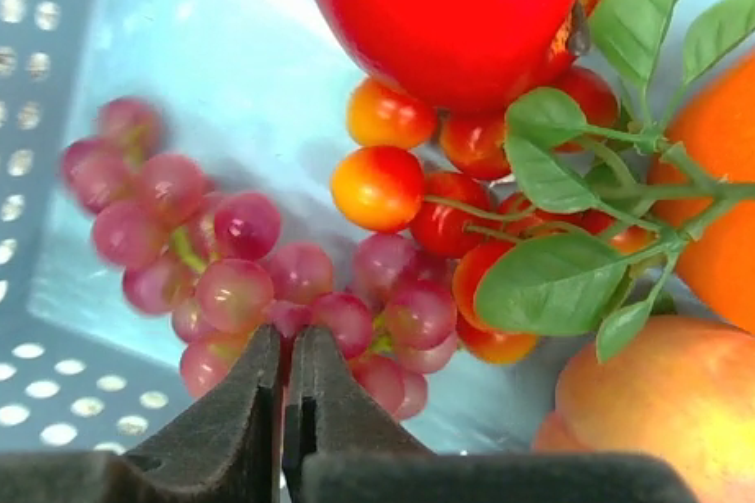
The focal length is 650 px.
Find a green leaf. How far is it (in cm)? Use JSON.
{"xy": [732, 18], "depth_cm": 14.3}
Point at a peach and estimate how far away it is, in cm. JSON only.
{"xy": [706, 398], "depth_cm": 14.6}
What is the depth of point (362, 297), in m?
0.184
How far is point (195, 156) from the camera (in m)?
0.209
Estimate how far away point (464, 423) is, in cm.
21.5
